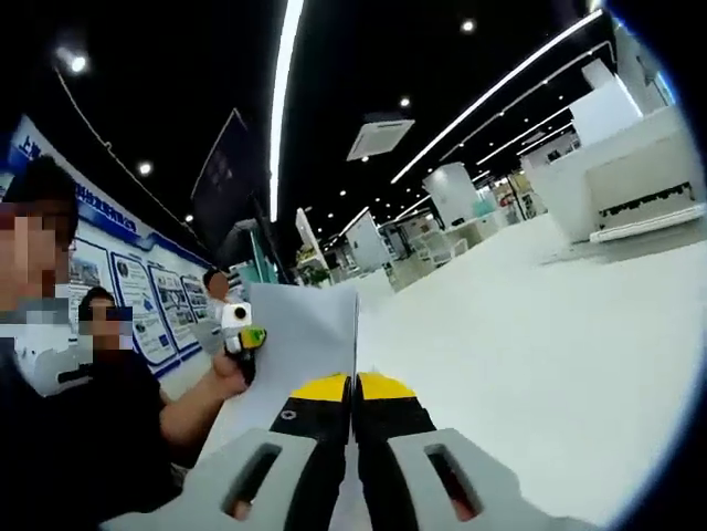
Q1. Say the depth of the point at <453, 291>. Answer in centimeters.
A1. 44.6 cm

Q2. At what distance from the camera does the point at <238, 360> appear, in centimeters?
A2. 35.4 cm

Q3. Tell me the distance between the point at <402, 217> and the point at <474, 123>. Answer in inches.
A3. 112.9 in

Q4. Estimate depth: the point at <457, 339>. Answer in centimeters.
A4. 25.6 cm

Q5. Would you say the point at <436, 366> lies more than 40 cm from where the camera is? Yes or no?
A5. no

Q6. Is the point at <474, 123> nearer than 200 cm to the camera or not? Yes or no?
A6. no

